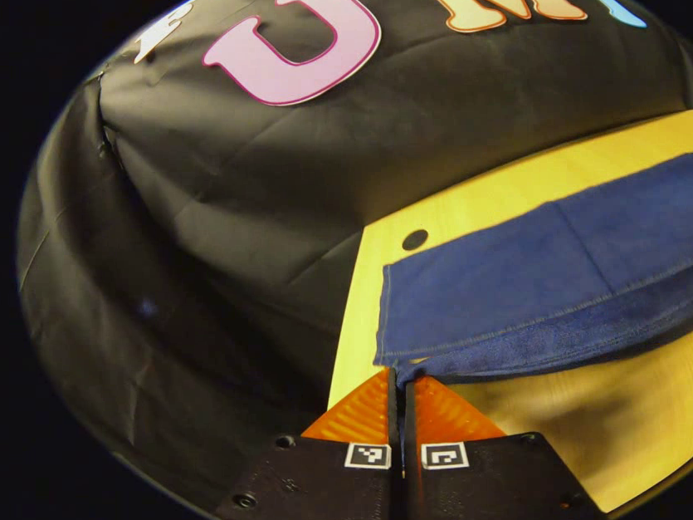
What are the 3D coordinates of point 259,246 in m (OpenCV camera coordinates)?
(-0.191, -0.033, 0.555)

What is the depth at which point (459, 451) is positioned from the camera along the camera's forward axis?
0.054 m

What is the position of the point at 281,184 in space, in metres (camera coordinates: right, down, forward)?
(-0.121, -0.149, 0.450)

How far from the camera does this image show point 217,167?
1.349 ft

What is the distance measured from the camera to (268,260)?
58.9 centimetres

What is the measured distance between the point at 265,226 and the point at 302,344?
361mm

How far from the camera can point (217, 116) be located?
1.109ft

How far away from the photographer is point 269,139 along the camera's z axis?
1.253 feet

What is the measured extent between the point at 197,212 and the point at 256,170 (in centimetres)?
16.9

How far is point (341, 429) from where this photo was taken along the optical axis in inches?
3.16

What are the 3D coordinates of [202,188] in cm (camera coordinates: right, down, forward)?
(-28.1, -14.8, 43.9)

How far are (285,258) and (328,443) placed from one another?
543mm

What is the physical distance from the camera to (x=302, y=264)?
60.4 cm

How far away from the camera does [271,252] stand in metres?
0.572

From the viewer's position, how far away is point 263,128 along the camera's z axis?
0.366 meters
